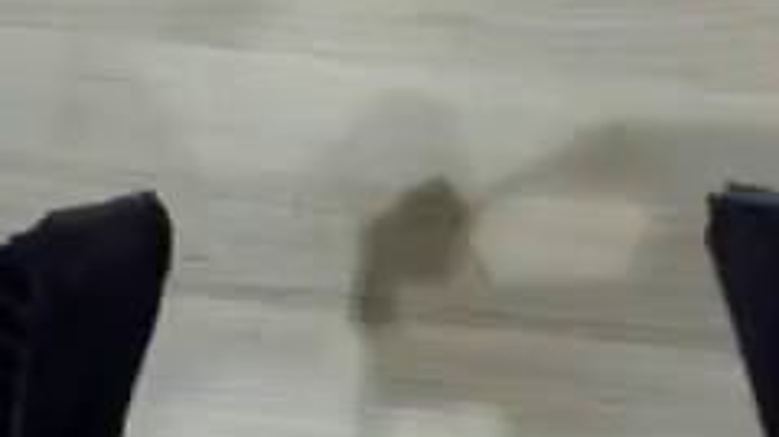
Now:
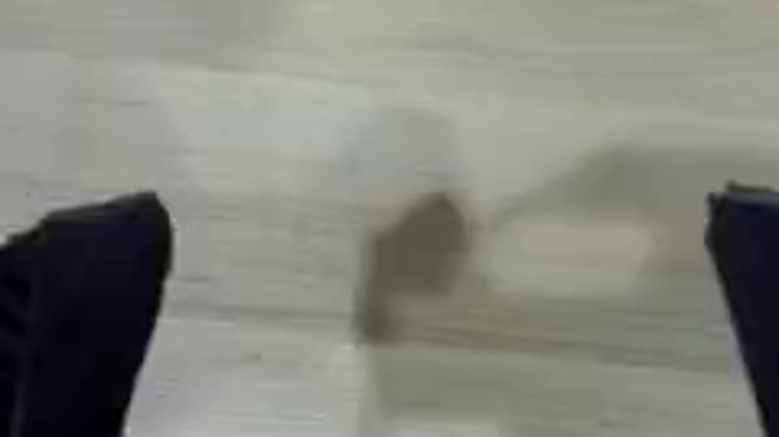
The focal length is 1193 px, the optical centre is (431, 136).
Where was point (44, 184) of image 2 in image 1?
[42, 162]
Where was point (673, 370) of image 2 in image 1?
[670, 347]
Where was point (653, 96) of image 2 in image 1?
[652, 72]
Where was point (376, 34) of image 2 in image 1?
[373, 10]
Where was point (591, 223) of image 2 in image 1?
[590, 200]
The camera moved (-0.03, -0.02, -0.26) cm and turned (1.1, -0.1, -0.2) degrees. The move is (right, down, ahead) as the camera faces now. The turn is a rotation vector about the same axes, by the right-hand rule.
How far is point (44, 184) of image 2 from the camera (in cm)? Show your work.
In image 1: (42, 162)
Lens distortion: small
Corrected for the turn = (42, 162) rotated by (-1.1, 0.1, 0.2) degrees = (44, 184)
Parallax in x = 44 - 44 = 0 px, too small to triangulate
Depth by eye ≈ 44.0 cm
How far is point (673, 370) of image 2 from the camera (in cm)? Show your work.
In image 1: (670, 347)
Lens distortion: small
Corrected for the turn = (670, 347) rotated by (-1.1, 0.1, 0.2) degrees = (672, 372)
Parallax in y = 372 - 370 = 2 px, too small to triangulate
Depth by eye ≈ 42.2 cm
